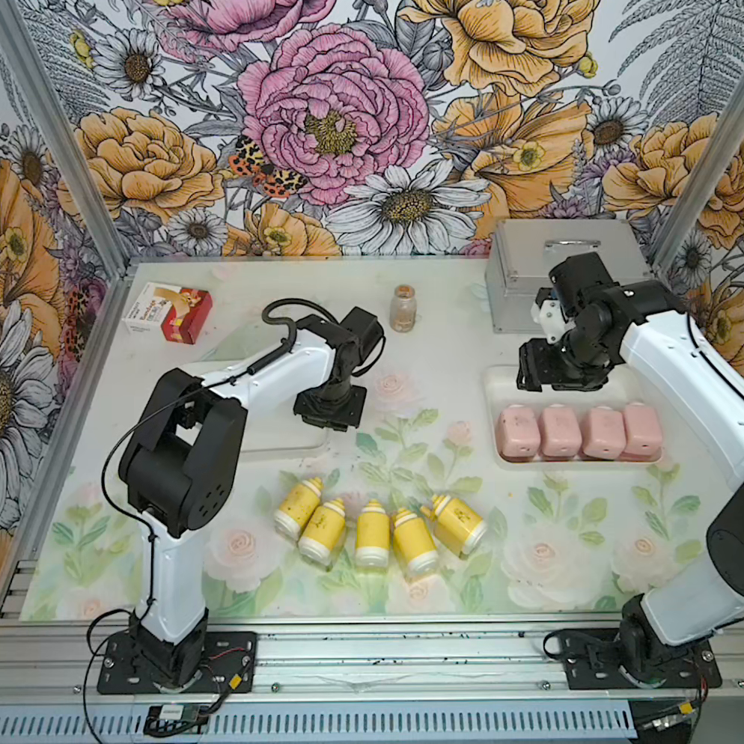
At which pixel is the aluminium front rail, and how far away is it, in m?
(404, 659), 0.773 m
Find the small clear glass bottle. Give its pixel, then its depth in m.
(403, 300), 1.055 m
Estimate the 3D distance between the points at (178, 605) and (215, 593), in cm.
21.8
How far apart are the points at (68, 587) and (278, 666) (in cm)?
32.5
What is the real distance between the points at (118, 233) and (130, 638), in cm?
81.9
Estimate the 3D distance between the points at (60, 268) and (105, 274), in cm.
18.4
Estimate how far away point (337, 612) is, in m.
0.798
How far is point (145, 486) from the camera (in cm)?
52.8
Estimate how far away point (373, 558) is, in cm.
77.3
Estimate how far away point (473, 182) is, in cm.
112.3
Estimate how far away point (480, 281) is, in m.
1.213
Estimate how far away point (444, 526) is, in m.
0.806
